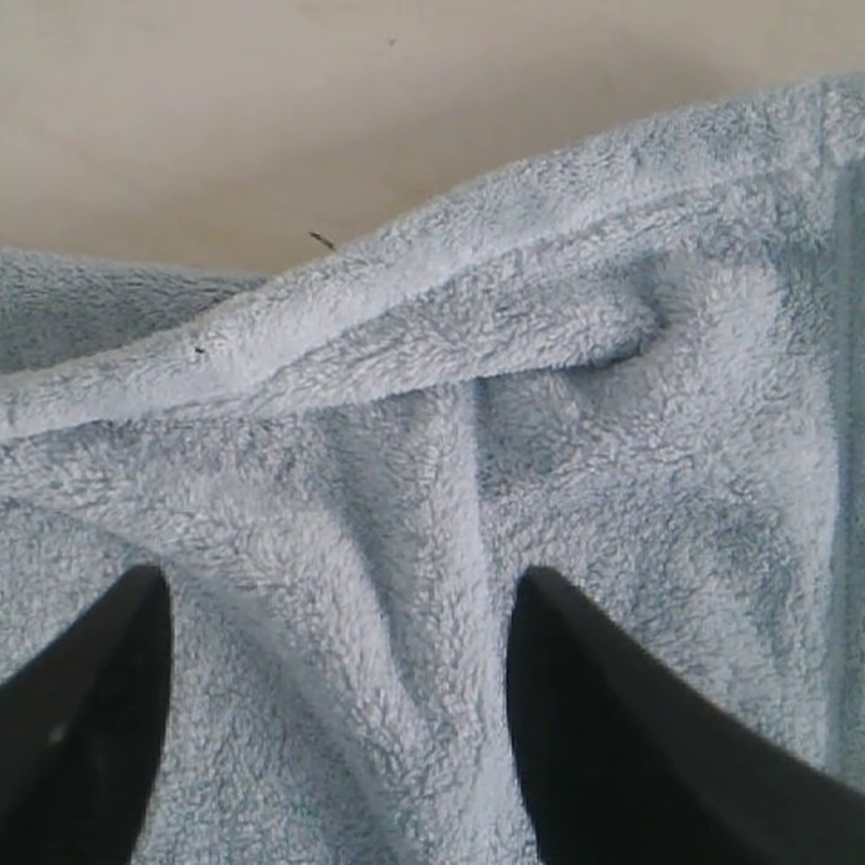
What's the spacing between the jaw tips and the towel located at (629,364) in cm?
Looks like 13.2 centimeters.
